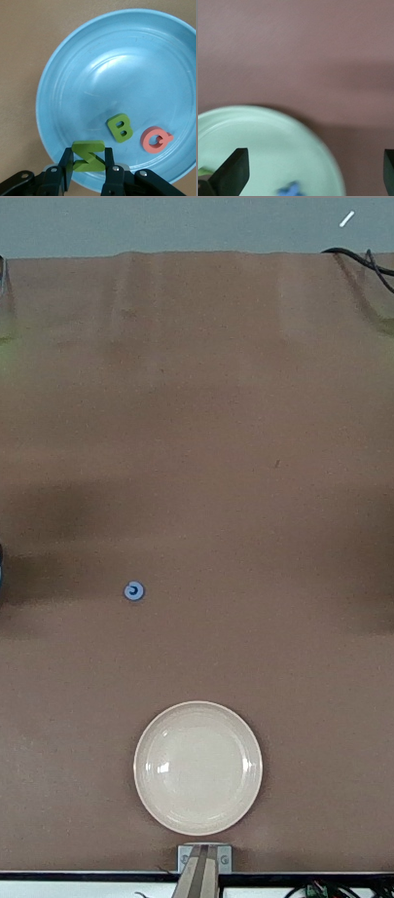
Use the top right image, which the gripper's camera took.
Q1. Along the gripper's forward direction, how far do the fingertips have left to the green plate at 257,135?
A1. 0.080 m

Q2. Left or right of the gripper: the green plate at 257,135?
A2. left

